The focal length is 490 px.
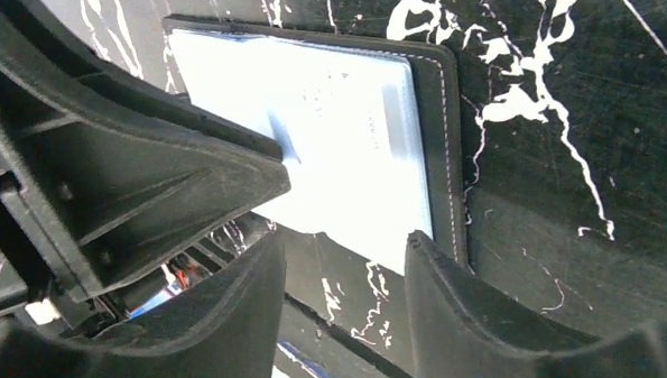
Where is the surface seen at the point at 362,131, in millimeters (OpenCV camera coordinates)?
(10, -20, 169)

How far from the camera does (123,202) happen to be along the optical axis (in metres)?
0.166

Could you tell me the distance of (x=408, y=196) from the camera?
174 millimetres

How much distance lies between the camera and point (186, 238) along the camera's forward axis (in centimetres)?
18.3

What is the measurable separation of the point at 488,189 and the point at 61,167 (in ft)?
0.447

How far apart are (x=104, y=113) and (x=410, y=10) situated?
95 millimetres

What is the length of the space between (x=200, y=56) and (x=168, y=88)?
0.071 metres

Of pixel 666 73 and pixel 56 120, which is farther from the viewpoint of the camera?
pixel 56 120

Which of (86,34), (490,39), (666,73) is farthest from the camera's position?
(86,34)

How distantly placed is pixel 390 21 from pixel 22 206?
120mm

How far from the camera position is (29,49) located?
13.4 cm

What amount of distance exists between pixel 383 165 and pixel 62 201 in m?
0.105

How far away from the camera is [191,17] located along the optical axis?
0.716 feet

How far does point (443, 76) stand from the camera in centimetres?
14.0

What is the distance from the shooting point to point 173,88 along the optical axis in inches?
10.72

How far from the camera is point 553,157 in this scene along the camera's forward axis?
0.439ft

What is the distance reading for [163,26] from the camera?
0.791 feet

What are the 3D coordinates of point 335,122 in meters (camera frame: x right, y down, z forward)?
(0.001, -0.024, 0.176)

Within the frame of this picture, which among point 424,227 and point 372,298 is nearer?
point 424,227

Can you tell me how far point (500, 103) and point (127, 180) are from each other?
0.401 ft

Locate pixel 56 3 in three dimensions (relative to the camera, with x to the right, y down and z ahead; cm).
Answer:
(-18.1, -12.1, 31.9)

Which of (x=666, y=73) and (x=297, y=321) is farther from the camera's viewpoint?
(x=297, y=321)

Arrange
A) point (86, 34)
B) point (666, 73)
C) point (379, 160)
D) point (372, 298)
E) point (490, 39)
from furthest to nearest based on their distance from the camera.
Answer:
point (86, 34)
point (372, 298)
point (379, 160)
point (490, 39)
point (666, 73)
